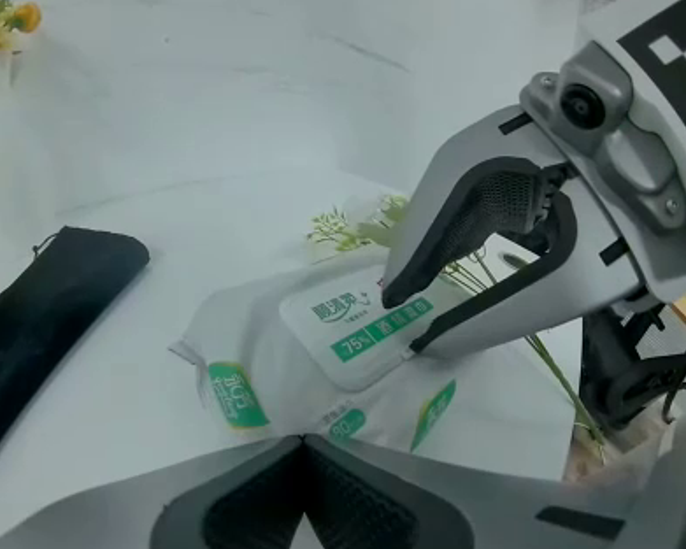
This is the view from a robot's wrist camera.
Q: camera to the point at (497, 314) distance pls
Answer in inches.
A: 4.1in.
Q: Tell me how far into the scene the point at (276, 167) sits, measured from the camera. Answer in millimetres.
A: 559mm.
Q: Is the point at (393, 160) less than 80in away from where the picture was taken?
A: Yes.
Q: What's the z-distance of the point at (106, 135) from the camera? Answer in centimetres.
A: 29.2cm.
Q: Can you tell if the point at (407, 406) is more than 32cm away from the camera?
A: No.
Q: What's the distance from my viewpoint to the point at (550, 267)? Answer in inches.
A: 3.8in.
